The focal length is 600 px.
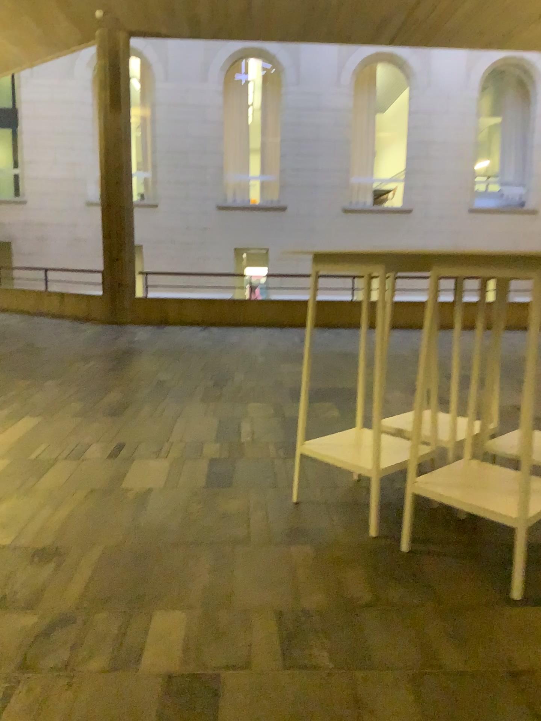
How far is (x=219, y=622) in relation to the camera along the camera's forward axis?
189 centimetres

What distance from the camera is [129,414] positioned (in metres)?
4.39

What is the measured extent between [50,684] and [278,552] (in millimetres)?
990

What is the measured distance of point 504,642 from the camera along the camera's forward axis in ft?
5.99

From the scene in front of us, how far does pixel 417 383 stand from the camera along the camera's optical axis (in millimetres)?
2330

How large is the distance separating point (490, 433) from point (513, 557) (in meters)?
0.84

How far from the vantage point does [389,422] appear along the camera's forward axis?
2.97 meters

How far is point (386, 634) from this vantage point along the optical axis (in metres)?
1.85

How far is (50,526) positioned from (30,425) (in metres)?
1.65

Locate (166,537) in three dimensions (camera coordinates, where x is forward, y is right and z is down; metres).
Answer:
(2.47, -0.43, 0.77)

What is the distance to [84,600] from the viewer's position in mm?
2002

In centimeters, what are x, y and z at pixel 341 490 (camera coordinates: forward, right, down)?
(302, 36, 70)

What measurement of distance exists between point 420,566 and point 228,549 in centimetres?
75

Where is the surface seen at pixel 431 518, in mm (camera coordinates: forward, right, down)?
(2672, 723, 741)

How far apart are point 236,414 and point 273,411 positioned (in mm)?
284

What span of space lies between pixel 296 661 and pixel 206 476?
1545mm

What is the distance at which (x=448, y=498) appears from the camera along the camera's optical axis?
7.36 feet

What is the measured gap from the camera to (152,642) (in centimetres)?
179
